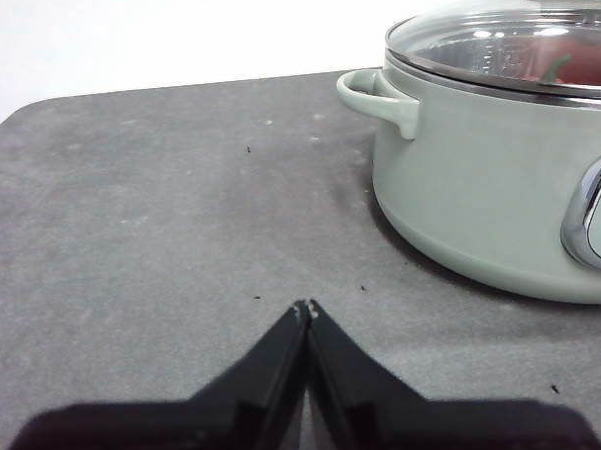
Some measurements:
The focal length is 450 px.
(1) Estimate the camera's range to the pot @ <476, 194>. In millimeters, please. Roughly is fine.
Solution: 256 mm
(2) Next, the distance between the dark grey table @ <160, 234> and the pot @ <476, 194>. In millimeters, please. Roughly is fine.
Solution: 253 mm
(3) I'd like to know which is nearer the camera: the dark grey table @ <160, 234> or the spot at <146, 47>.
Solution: The dark grey table @ <160, 234>
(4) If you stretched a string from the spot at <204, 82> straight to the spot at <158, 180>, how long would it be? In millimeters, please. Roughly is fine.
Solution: 338 mm
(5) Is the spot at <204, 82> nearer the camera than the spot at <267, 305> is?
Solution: Nope
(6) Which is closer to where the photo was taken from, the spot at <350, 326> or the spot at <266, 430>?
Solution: The spot at <266, 430>
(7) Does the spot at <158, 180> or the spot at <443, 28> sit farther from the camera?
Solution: The spot at <158, 180>
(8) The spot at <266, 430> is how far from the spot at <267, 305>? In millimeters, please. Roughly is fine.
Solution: 230 mm
